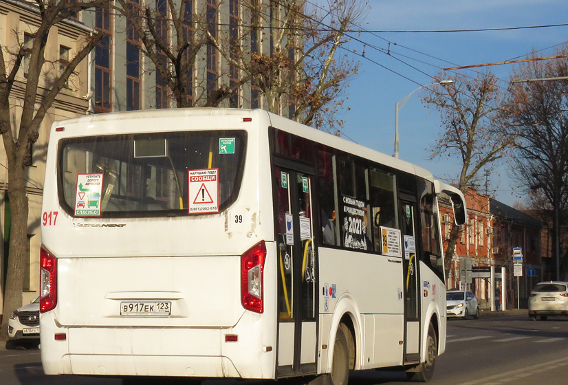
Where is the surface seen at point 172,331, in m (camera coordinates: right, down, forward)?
(-1.06, 1.32, 9.95)

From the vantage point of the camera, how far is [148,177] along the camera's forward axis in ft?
34.1

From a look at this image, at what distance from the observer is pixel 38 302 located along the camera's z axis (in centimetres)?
2688

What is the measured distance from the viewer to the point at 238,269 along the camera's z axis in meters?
9.91

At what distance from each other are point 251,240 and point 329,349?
214cm

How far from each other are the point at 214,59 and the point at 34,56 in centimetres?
2721

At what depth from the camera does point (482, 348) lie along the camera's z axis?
23.8 m

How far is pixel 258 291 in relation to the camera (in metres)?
9.87

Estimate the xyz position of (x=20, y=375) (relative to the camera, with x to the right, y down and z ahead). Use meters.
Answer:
(-4.03, 2.80, 15.87)

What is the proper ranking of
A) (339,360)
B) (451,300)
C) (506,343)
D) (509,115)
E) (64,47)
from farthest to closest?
(509,115) > (451,300) > (64,47) > (506,343) > (339,360)

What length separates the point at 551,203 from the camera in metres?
67.9

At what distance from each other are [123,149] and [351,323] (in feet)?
11.6

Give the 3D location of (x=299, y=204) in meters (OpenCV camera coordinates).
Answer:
(0.16, 0.13, 10.89)

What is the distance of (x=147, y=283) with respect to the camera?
33.3 feet

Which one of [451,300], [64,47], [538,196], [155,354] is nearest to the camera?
[155,354]

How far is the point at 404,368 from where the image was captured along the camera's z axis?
14.6 metres

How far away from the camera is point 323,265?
1134 cm

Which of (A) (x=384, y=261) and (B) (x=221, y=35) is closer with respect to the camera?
(A) (x=384, y=261)

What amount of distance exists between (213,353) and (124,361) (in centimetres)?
91

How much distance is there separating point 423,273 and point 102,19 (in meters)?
33.1

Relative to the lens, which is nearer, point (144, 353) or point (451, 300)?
point (144, 353)

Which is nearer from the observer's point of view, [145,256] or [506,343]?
[145,256]

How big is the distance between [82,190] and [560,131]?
5647 centimetres
